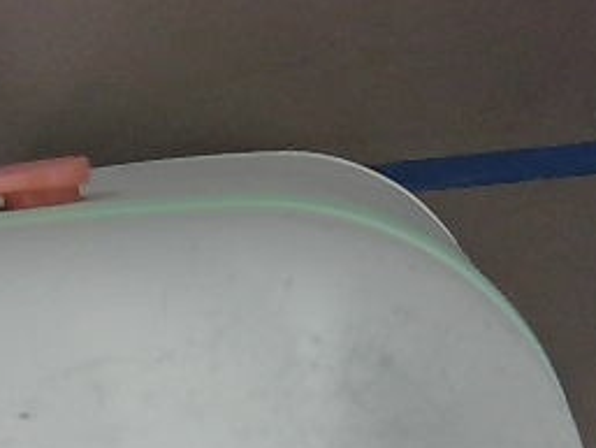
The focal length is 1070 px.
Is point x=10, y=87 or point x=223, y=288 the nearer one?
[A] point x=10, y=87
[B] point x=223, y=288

B

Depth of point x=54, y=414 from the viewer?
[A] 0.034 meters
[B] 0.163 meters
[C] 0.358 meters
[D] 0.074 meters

B

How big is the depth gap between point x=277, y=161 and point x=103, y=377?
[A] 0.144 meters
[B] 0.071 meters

A

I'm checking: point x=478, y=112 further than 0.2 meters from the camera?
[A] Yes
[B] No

A

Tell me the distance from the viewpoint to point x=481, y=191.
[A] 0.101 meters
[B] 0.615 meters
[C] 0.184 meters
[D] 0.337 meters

D

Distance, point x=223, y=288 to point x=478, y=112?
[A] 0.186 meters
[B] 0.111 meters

A

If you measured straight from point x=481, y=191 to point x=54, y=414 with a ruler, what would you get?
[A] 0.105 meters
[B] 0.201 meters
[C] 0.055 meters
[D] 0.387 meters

B

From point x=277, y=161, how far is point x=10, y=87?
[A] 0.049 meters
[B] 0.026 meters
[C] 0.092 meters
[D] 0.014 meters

C

